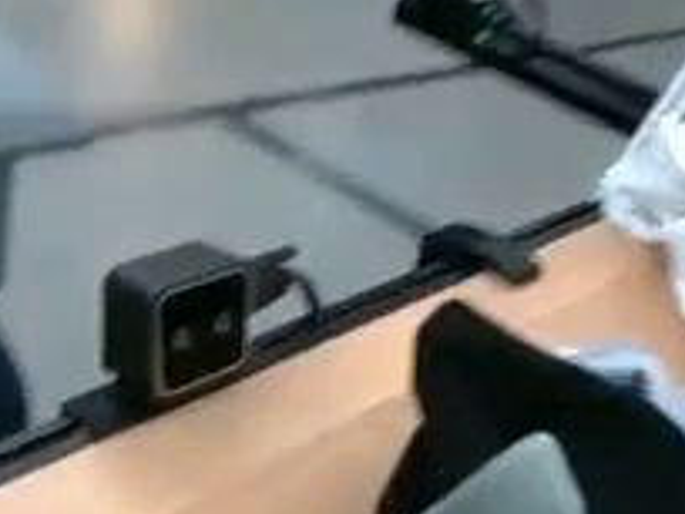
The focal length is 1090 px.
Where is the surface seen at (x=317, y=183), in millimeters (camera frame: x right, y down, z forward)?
(-39, -157, 2480)

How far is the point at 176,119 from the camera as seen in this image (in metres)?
2.63

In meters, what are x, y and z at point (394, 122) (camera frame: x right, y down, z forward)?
(0.147, -0.339, 2.865)

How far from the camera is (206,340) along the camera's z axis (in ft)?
1.40

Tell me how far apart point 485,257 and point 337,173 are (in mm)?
2004

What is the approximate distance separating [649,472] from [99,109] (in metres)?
2.40

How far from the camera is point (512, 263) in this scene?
55.3 centimetres

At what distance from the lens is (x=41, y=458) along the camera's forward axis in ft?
1.32

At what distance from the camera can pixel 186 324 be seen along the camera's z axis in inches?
16.42

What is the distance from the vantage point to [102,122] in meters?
2.54

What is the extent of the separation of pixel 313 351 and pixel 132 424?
3.44 inches

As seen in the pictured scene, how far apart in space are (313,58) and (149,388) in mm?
2755

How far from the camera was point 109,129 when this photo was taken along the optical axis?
2508mm

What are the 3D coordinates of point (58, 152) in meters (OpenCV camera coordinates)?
(-0.535, -0.199, 2.401)

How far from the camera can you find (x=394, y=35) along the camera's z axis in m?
3.40

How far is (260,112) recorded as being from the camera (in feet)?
9.01

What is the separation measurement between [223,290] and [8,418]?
1.883 ft
